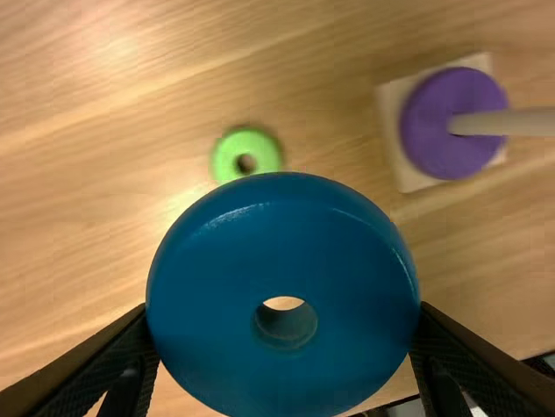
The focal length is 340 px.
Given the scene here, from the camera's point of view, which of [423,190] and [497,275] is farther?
[497,275]

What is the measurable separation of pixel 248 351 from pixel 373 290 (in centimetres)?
3.2

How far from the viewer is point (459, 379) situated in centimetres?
6.0

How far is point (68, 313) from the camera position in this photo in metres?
0.298

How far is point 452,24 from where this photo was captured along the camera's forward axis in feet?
0.840

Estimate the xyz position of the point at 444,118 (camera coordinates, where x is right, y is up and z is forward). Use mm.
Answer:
(115, 62, 233)

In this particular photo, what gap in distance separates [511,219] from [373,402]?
21.4 centimetres

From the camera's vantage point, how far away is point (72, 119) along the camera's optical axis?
10.28 inches

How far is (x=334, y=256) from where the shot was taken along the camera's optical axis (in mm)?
71

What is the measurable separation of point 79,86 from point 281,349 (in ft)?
0.860

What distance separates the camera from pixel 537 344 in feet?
1.065

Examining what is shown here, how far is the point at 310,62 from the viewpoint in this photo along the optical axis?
25.9 centimetres

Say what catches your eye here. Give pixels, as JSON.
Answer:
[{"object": "dark blue ring", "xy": [213, 288]}]

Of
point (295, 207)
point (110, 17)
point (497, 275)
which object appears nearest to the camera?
point (295, 207)

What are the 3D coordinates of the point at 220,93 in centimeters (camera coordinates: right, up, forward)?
(-4.3, 8.8, 26.1)

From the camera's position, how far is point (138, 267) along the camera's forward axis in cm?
29.1

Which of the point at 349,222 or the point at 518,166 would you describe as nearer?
the point at 349,222

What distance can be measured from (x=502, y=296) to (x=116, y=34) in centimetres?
39.1
